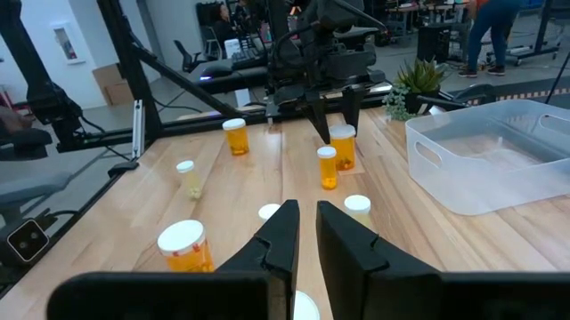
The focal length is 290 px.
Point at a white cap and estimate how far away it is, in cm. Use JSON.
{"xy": [183, 235], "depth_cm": 28.1}
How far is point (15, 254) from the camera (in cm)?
35.4
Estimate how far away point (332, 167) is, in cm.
42.1
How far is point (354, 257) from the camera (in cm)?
6.7
